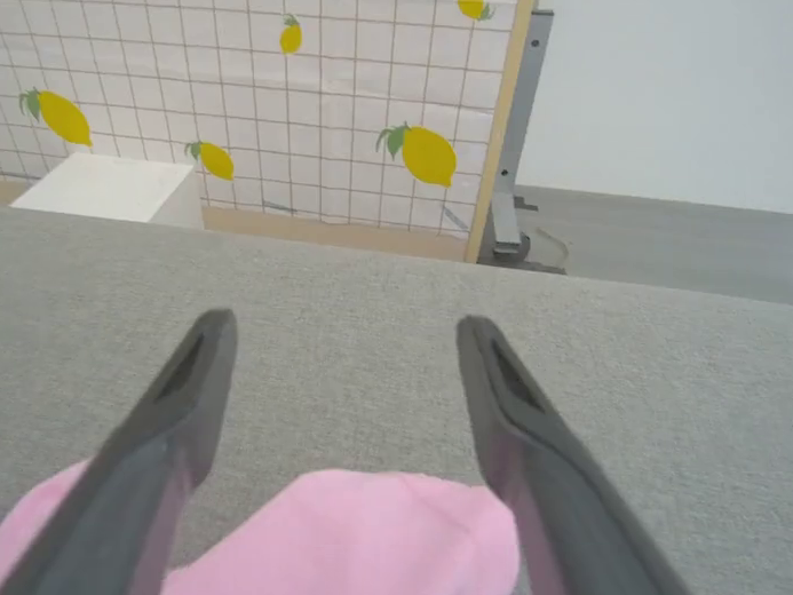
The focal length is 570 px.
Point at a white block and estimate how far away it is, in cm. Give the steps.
Position in the image: (98, 185)
Edge pixels: (41, 179), (199, 197)
Apparent span = √((199 - 41)² + (197 - 179)²) = 159 px
Actual span ≈ 25.1 cm
Depth = focal length × actual span / apparent span = 570 × 25.1 / 159 = 90.0 cm
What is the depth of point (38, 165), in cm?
100.1
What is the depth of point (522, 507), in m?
0.08
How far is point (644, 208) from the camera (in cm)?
100.2
